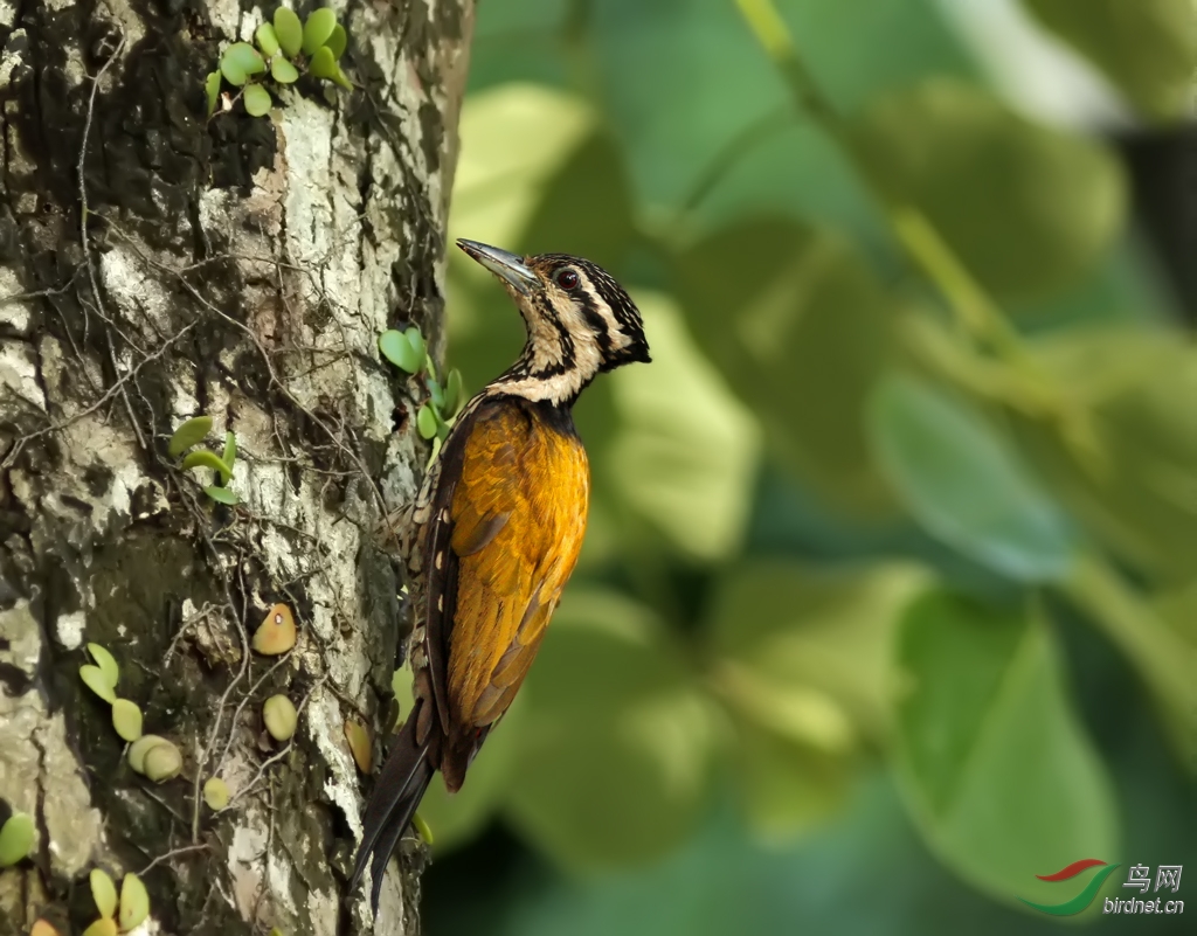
Between the green leaf at 997,749 and the woodpecker at 498,528, what's the distance?
Answer: approx 29.8 cm
Compute the depth of the woodpecker at 498,528 in camera coordinates.
Answer: I'd estimate 71.3 cm.
What is the distance between the camera and the green leaf at 997,749?
Answer: The green leaf at 997,749 sits about 89.3 cm away.
How far is pixel 679,462 away from pixel 791,621?
Answer: Roughly 10.7 cm in a straight line.
Pixel 507,584: less than 200 cm from camera? Yes or no?
Answer: yes
I want to know how far pixel 1015,720 is from pixel 507,584.
Answer: About 30.0 cm.
